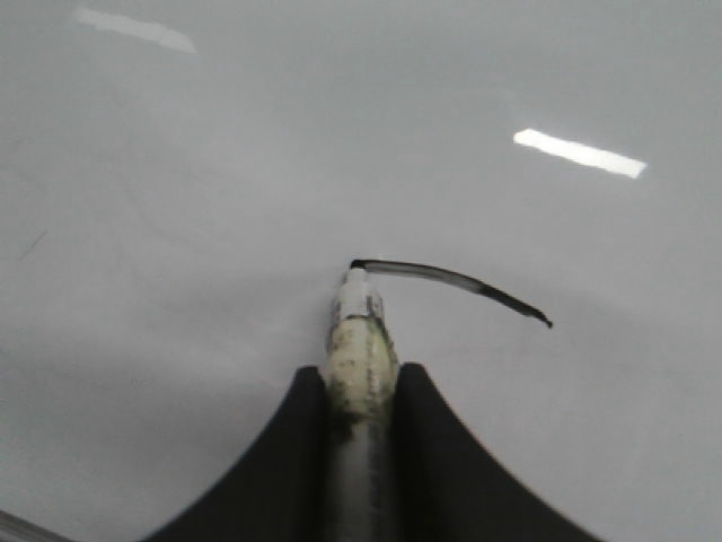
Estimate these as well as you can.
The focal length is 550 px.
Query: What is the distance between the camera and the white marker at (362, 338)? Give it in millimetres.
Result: 130 mm
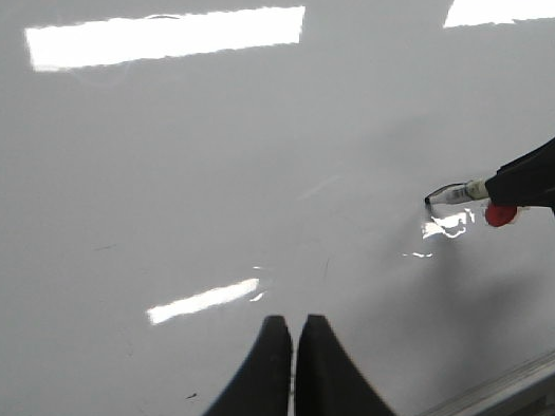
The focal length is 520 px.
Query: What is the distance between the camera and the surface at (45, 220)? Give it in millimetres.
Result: 332 mm
